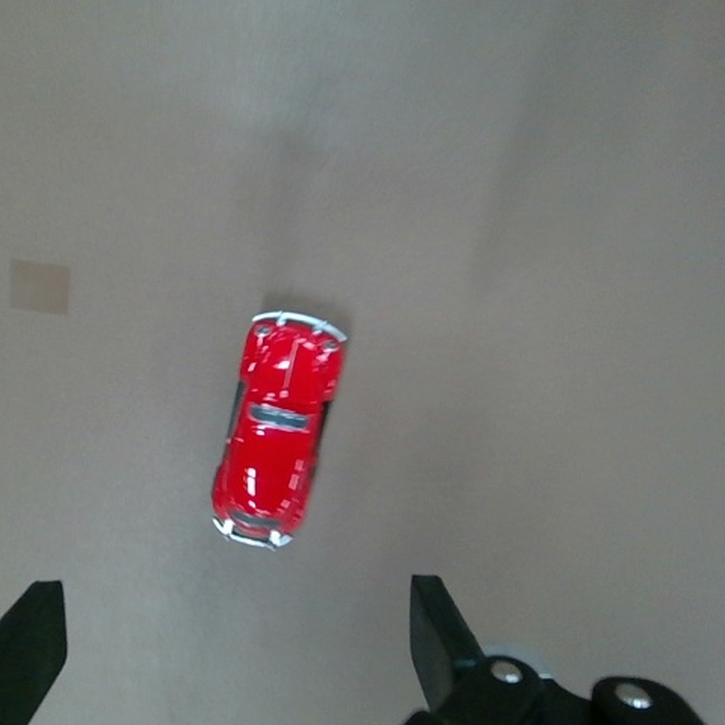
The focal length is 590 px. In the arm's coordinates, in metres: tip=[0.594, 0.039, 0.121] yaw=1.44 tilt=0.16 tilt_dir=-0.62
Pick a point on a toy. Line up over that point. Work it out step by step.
Toy: at (277, 431)
Going straight down, the gripper lands at: (272, 457)
Offset right in the image: about 0.002 m
Offset up in the image: about 0.012 m
Image right, in the arm's axes = (cos(yaw), sin(yaw)) = (cos(1.44), sin(1.44)) = (0.130, 0.991)
Image up, in the arm's axes = (-sin(yaw), cos(yaw)) = (-0.991, 0.130)
Move = offset right * image right + offset up * image up = 0.002 * (0.130, 0.991) + 0.012 * (-0.991, 0.130) = (-0.012, 0.004) m
Target = tip + move = (0.594, 0.039) + (-0.012, 0.004) = (0.582, 0.043) m
Distance to move = sqrt((-0.012)^2 + 0.004^2) = 0.013 m
Lined up before moving (within 0.02 m)? 0.013 < 0.02, so yes
